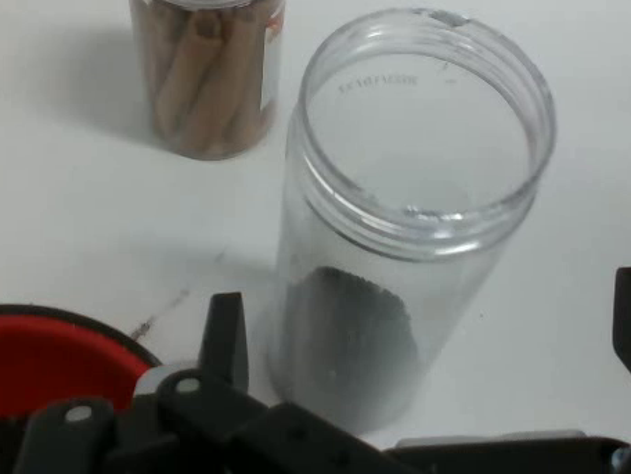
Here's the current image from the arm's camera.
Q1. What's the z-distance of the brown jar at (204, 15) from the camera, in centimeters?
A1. 30.6 centimeters.

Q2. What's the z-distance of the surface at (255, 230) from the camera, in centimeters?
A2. 37.7 centimeters.

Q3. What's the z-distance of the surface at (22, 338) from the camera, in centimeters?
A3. 28.9 centimeters.

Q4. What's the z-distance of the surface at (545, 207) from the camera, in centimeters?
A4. 39.6 centimeters.

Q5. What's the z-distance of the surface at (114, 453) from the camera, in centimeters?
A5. 12.1 centimeters.

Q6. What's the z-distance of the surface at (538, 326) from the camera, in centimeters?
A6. 36.7 centimeters.

